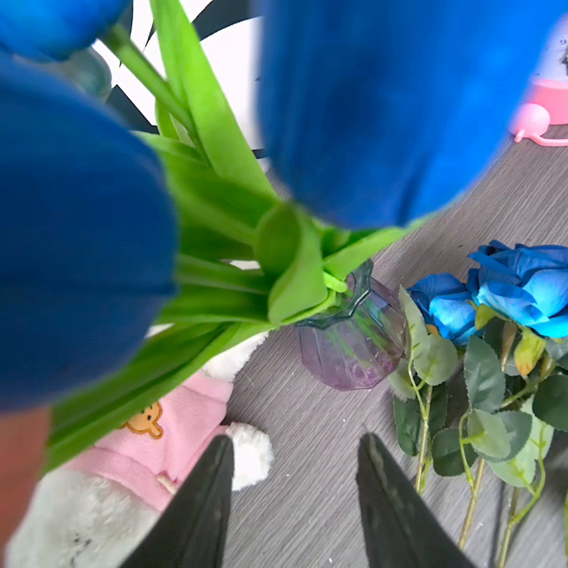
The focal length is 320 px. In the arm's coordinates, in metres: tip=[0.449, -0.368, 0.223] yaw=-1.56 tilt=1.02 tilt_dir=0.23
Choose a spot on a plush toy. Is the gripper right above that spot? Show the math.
Plush toy: at (99, 501)
Where the gripper would land: (369, 459)
Offset right in the image ≈ -0.184 m
Offset up in the image ≈ -0.026 m
Image right, in the arm's axes = (cos(yaw), sin(yaw)) = (cos(-1.56), sin(-1.56)) = (0.011, -1.000)
Image up, in the arm's axes = (-sin(yaw), cos(yaw)) = (1.000, 0.011)
Move = offset right × image right + offset up × image up = -0.184 × (0.011, -1.000) + (-0.026) × (1.000, 0.011) = (-0.028, 0.184) m
Goal = tip + move = (0.449, -0.368) + (-0.028, 0.184) = (0.421, -0.184) m
Length of the move = √((-0.028)² + 0.184²) = 0.186 m
Lined up (within 0.02 m)? 0.186 ≥ 0.02, so no
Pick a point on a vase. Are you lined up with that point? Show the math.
Vase: at (370, 353)
Where the gripper would land: (369, 459)
Offset right in the image ≈ 0.016 m
Offset up in the image ≈ 0.063 m
Image right, in the arm's axes = (cos(yaw), sin(yaw)) = (cos(-1.56), sin(-1.56)) = (0.011, -1.000)
Image up, in the arm's axes = (-sin(yaw), cos(yaw)) = (1.000, 0.011)
Move = offset right × image right + offset up × image up = 0.016 × (0.011, -1.000) + 0.063 × (1.000, 0.011) = (0.063, -0.015) m
Goal = tip + move = (0.449, -0.368) + (0.063, -0.015) = (0.512, -0.383) m
Length of the move = √(0.063² + (-0.015)²) = 0.065 m
Lined up (within 0.02 m)? 0.065 ≥ 0.02, so no
